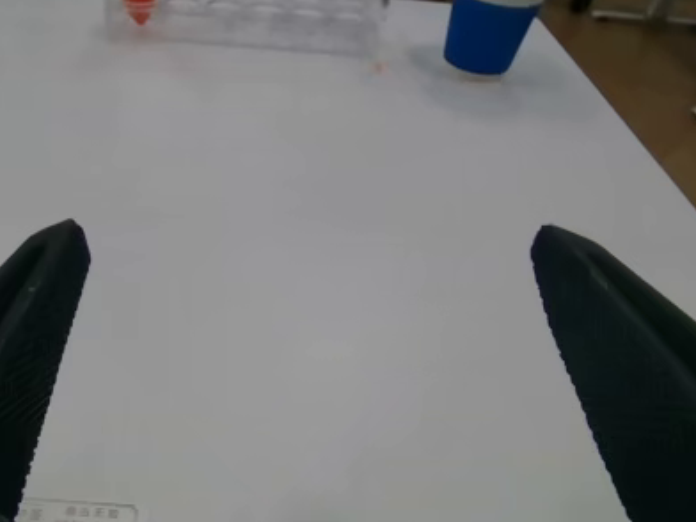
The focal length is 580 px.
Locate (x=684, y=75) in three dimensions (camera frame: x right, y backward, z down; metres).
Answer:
(1.340, -2.524, -0.747)

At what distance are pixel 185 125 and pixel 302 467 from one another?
0.27m

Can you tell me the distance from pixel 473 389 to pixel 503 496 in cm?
5.1

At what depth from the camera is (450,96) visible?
0.49 meters

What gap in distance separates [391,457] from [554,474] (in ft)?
0.23

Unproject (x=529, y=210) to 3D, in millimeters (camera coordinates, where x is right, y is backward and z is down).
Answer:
(116, -392, -33)

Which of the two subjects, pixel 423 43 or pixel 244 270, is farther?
pixel 423 43

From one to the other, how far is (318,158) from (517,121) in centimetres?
17.9

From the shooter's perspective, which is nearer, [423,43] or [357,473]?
[357,473]

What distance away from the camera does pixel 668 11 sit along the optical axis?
2874mm

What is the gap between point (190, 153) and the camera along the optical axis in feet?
1.24

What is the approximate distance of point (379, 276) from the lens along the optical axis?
0.32m

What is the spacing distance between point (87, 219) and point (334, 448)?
0.19 meters

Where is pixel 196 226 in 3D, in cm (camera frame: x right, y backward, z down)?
(-8.8, -32.7, -2.0)

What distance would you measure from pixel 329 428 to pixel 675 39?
313.6 cm

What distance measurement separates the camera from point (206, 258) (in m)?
0.31

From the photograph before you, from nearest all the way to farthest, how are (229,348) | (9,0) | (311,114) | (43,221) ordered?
(229,348) < (43,221) < (311,114) < (9,0)

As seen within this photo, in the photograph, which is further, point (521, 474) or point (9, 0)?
point (9, 0)

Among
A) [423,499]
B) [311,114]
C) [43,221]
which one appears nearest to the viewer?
[423,499]

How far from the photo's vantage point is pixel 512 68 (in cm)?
55.3

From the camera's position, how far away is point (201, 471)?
222 mm

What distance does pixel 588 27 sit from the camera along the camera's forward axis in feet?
9.13

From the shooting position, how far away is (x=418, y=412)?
0.26m
